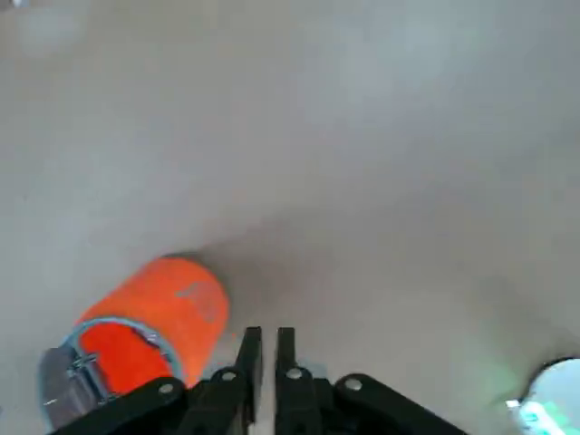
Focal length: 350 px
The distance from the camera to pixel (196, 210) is 60.0 cm.
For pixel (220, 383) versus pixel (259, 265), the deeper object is pixel (259, 265).
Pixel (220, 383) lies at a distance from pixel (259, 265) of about 51.6 cm.
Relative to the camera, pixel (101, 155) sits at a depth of 58.0 cm.
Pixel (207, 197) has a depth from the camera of 59.5 cm.
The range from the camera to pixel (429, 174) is 58.0 cm.
